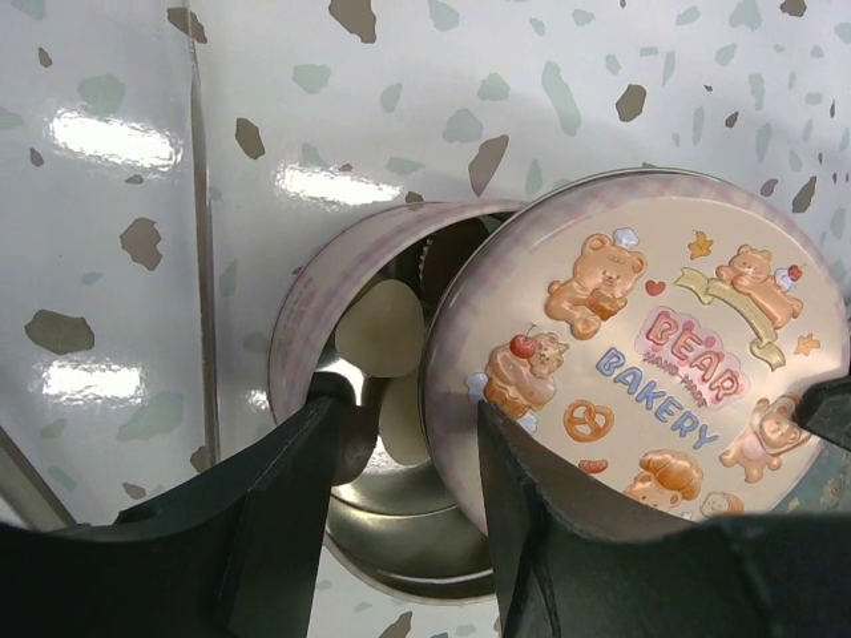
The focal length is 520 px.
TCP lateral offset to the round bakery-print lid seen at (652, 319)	right by 71 millimeters
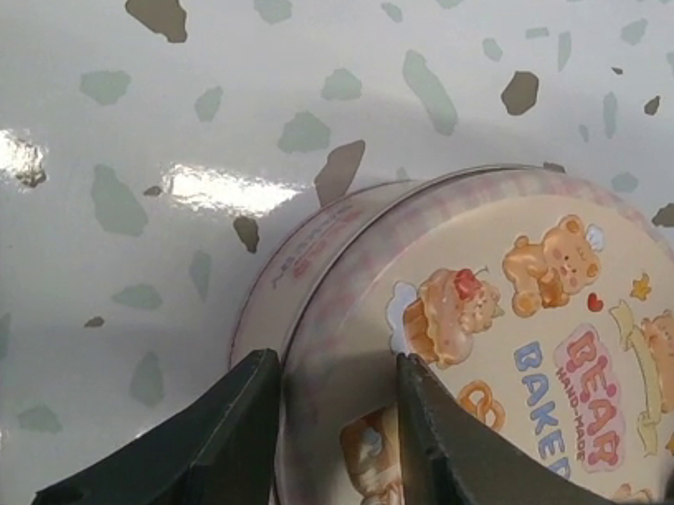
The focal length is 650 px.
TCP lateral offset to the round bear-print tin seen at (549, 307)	right by 54 millimeters
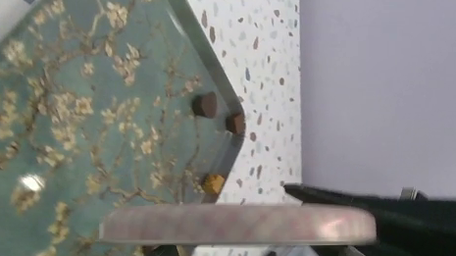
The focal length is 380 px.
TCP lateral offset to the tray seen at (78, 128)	left by 163 millimeters
